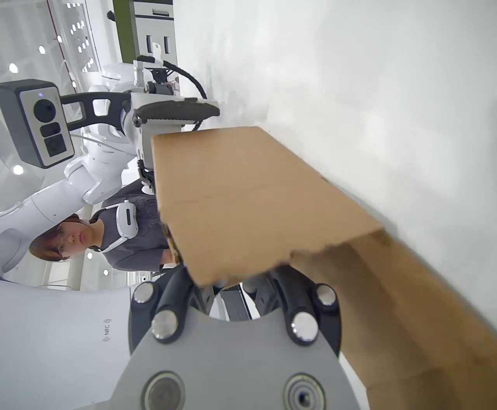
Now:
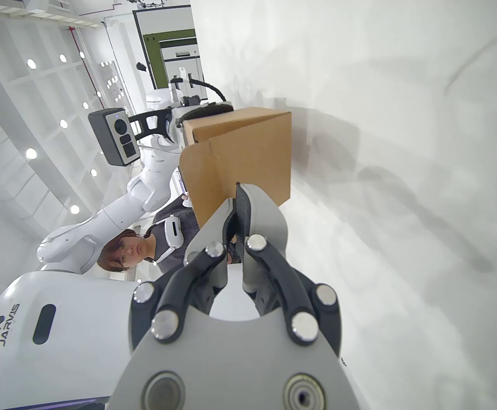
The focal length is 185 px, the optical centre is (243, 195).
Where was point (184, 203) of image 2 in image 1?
[143, 189]
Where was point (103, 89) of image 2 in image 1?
[65, 34]
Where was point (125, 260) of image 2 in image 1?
[64, 249]
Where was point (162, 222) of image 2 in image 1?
[114, 207]
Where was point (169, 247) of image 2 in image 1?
[120, 236]
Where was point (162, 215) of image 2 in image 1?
[113, 200]
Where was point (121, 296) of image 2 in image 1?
[47, 311]
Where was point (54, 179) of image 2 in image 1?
out of view
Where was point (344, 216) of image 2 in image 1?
hidden
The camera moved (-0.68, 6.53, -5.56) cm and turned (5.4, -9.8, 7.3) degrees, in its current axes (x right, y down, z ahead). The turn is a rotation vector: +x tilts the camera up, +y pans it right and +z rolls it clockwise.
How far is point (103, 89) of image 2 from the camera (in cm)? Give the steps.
Same point in image 1: (65, 34)
Lens distortion: too large to triangulate
Estimated depth ~ 594.1 cm
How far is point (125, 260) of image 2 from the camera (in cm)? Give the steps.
Same point in image 1: (64, 249)
Lens distortion: too large to triangulate
Estimated depth ~ 82.4 cm
